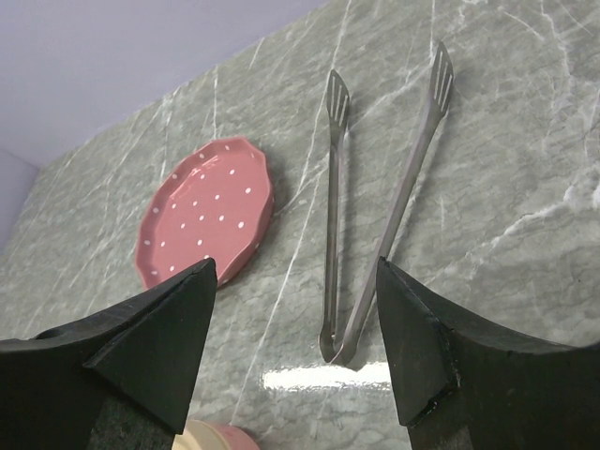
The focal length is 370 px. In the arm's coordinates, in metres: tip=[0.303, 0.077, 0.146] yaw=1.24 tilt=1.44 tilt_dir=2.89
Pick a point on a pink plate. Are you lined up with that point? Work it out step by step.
Pink plate: at (211, 210)
Where the gripper would land if it went straight down: (410, 340)
Gap right in the image ~ -0.199 m
Gap up in the image ~ 0.163 m
Image right, in the arm's axes = (cos(yaw), sin(yaw)) = (cos(1.24), sin(1.24)) = (0.325, 0.946)
Image up, in the arm's axes = (-sin(yaw), cos(yaw)) = (-0.946, 0.325)
Move = gap right * image right + gap up * image up = -0.199 * (0.325, 0.946) + 0.163 * (-0.946, 0.325) = (-0.219, -0.135) m
Target = tip + move = (0.303, 0.077) + (-0.219, -0.135) = (0.084, -0.058) m
Distance to move = sqrt((-0.219)**2 + (-0.135)**2) = 0.257 m
Lined up (within 0.02 m)? 0.257 >= 0.02, so no
